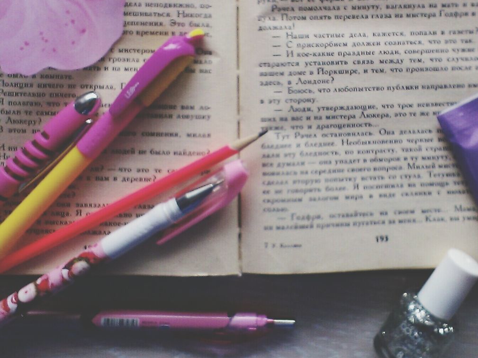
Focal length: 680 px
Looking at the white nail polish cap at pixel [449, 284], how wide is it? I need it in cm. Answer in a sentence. To fit around the white nail polish cap at pixel [449, 284], the fingers should spread 1.9 cm.
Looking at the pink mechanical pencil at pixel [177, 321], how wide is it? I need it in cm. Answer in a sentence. To fit around the pink mechanical pencil at pixel [177, 321], the fingers should spread 0.9 cm.
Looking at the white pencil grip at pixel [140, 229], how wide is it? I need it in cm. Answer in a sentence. To fit around the white pencil grip at pixel [140, 229], the fingers should spread 1.0 cm.
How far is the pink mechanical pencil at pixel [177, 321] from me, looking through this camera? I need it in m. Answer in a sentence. The z-distance from the camera to the pink mechanical pencil at pixel [177, 321] is 0.319 m.
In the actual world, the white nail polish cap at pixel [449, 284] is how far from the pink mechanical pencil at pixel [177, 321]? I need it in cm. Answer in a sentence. The straight-line distance between the white nail polish cap at pixel [449, 284] and the pink mechanical pencil at pixel [177, 321] is 12.8 cm.
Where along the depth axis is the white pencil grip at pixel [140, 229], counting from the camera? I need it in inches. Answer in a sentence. Relative to the camera, the white pencil grip at pixel [140, 229] sits at a depth of 12.2 in.
